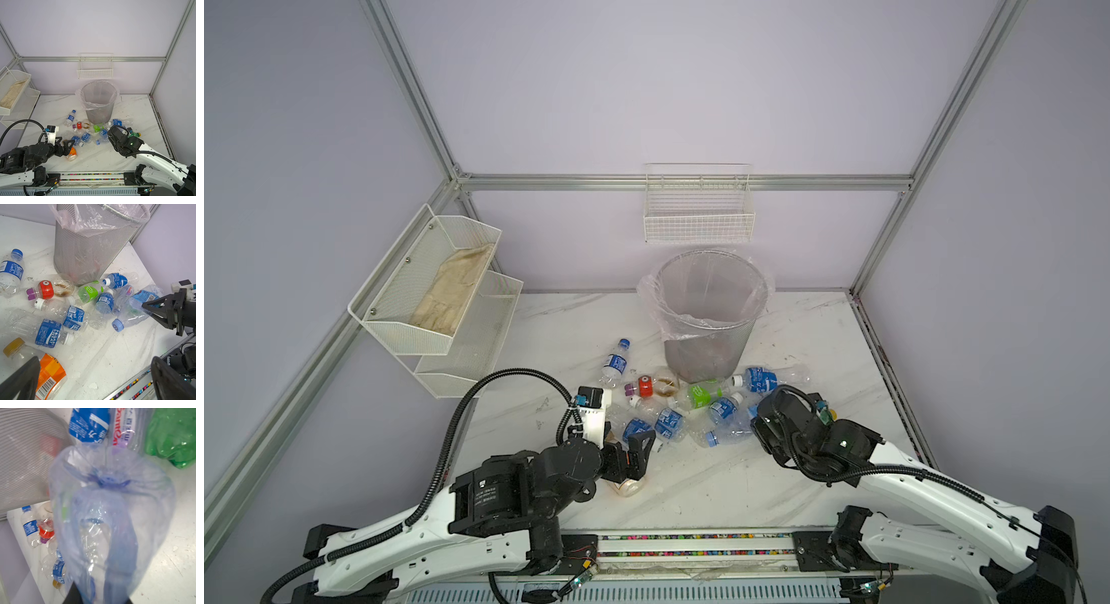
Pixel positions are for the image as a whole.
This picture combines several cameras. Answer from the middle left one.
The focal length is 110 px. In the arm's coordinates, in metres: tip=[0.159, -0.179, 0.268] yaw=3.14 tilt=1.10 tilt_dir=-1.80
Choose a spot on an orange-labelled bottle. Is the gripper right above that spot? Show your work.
Orange-labelled bottle: pixel (51, 373)
Going straight down, the gripper lands at: (57, 374)
Gap right in the image ≈ -0.014 m
Gap up in the image ≈ 0.002 m
Image right, in the arm's axes = (cos(yaw), sin(yaw)) = (cos(3.14), sin(3.14)) = (-1.000, 0.002)
Image up, in the arm's axes = (-sin(yaw), cos(yaw)) = (-0.002, -1.000)
Move = gap right · image right + gap up · image up = -0.014 · (-1.000, 0.002) + 0.002 · (-0.002, -1.000) = (0.014, -0.002) m
Target = tip + move = (0.159, -0.179) + (0.014, -0.002) = (0.173, -0.181) m
Distance to move = √(0.014² + (-0.002)²) = 0.014 m
Lined up (within 0.02 m)? 0.014 < 0.02, so yes
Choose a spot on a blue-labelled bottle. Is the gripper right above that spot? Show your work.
Blue-labelled bottle: pixel (47, 333)
Going straight down, the gripper lands at: (57, 374)
Gap right in the image ≈ -0.042 m
Gap up in the image ≈ 0.079 m
Image right, in the arm's axes = (cos(yaw), sin(yaw)) = (cos(3.14), sin(3.14)) = (-1.000, 0.002)
Image up, in the arm's axes = (-sin(yaw), cos(yaw)) = (-0.002, -1.000)
Move = gap right · image right + gap up · image up = -0.042 · (-1.000, 0.002) + 0.079 · (-0.002, -1.000) = (0.042, -0.079) m
Target = tip + move = (0.159, -0.179) + (0.042, -0.079) = (0.201, -0.258) m
Distance to move = √(0.042² + (-0.079)²) = 0.089 m
Lined up (within 0.02 m)? 0.089 ≥ 0.02, so no
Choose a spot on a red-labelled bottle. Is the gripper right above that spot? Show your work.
Red-labelled bottle: pixel (44, 289)
Going straight down, the gripper lands at: (57, 374)
Gap right in the image ≈ -0.078 m
Gap up in the image ≈ 0.200 m
Image right, in the arm's axes = (cos(yaw), sin(yaw)) = (cos(3.14), sin(3.14)) = (-1.000, 0.002)
Image up, in the arm's axes = (-sin(yaw), cos(yaw)) = (-0.002, -1.000)
Move = gap right · image right + gap up · image up = -0.078 · (-1.000, 0.002) + 0.200 · (-0.002, -1.000) = (0.078, -0.200) m
Target = tip + move = (0.159, -0.179) + (0.078, -0.200) = (0.237, -0.379) m
Distance to move = √(0.078² + (-0.200)²) = 0.215 m
Lined up (within 0.02 m)? 0.215 ≥ 0.02, so no
